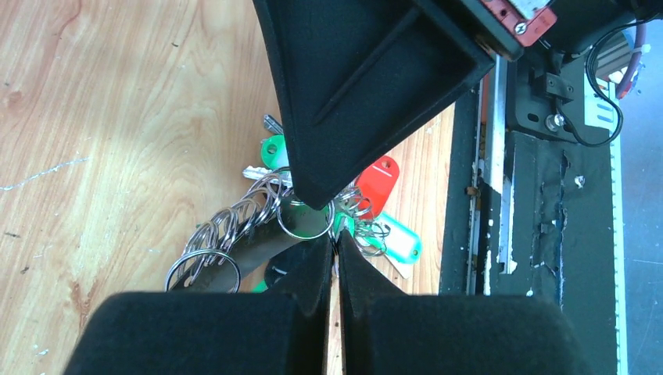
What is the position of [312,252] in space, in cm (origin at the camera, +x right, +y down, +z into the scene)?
(-0.8, 2.0, 11.1)

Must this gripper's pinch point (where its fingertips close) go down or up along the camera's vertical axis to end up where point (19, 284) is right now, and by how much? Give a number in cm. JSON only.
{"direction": "down", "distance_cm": 2.8}

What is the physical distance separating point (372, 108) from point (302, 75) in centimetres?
2.4

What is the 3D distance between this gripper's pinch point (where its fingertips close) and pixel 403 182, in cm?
9.6

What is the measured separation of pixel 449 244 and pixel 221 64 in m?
0.203

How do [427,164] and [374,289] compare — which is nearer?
[374,289]

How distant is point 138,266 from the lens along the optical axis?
179 millimetres

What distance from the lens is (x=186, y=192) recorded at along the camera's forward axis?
19.2 centimetres

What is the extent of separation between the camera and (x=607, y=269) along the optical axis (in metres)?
0.263

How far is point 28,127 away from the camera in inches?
6.93

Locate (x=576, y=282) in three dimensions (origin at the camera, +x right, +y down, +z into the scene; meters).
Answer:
(0.182, 0.070, 0.254)

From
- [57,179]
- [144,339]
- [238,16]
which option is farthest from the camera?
[238,16]

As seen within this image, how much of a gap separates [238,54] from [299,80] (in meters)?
0.132

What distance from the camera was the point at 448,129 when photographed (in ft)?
0.811

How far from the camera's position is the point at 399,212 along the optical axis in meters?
0.226

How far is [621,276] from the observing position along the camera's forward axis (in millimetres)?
267

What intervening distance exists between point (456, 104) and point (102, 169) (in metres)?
0.254

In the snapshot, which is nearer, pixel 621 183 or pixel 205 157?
pixel 205 157

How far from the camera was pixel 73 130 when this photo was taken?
0.596ft

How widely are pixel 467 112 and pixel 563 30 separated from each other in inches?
3.53

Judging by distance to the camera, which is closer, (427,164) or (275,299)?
(275,299)

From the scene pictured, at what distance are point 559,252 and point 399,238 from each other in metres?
0.134

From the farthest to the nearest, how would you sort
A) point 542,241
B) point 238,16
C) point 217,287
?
point 542,241
point 238,16
point 217,287

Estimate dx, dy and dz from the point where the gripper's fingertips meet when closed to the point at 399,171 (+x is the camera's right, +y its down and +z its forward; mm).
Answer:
(43, -32, 81)

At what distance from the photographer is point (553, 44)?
0.882 ft

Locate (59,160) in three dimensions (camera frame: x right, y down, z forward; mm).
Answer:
(-148, -16, 177)

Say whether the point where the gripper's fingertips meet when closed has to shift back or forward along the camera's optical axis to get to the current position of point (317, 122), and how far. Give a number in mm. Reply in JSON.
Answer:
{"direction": "back", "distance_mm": 39}
